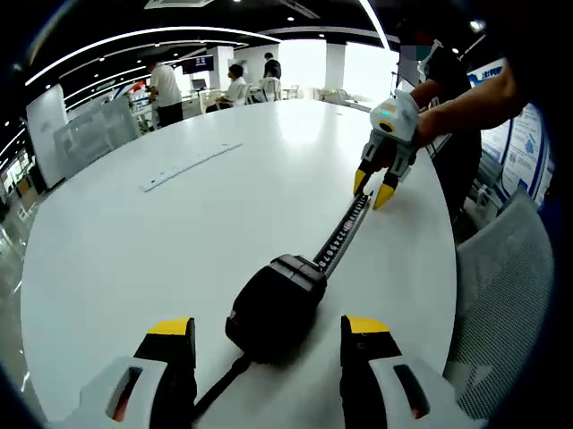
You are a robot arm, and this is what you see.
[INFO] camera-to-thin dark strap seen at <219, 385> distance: 12 centimeters
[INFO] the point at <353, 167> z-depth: 43 centimeters
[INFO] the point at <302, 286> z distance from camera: 11 centimeters
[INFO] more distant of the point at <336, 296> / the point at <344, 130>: The point at <344, 130>
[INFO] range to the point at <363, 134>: 71 centimeters
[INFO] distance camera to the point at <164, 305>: 17 centimeters
